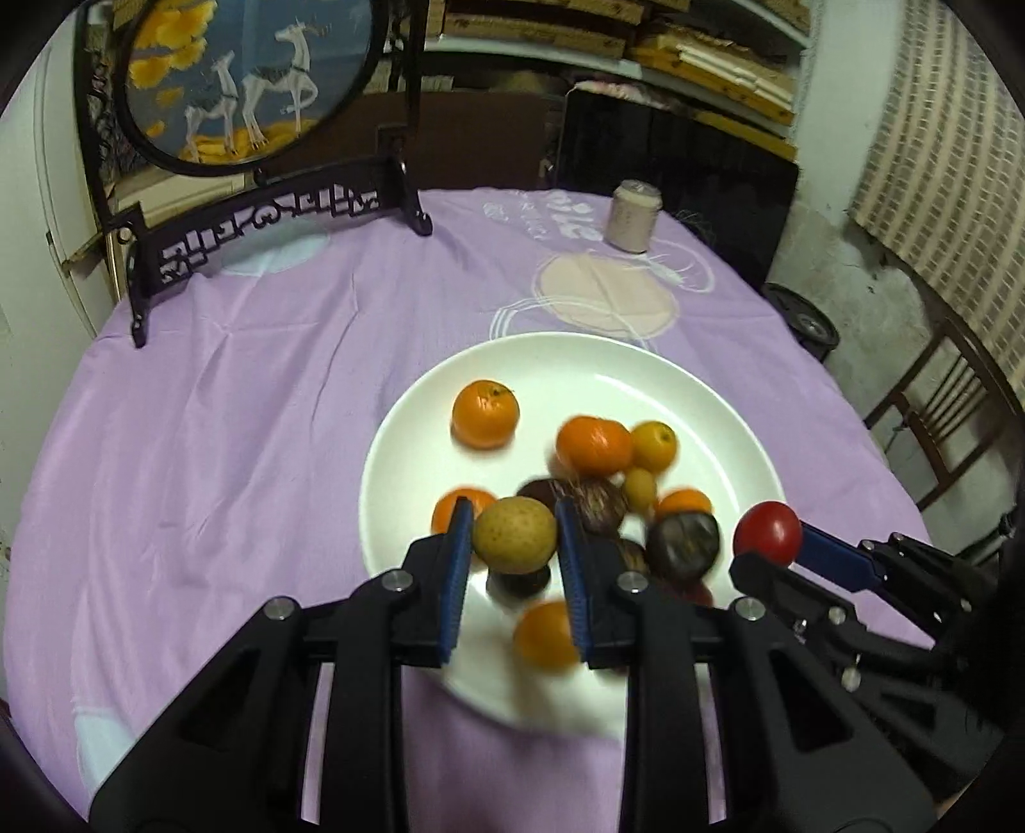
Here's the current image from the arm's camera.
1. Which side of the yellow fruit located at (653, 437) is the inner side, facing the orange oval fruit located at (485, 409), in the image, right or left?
Left.
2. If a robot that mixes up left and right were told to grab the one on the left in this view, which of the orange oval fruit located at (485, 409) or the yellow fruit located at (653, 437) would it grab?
The yellow fruit.
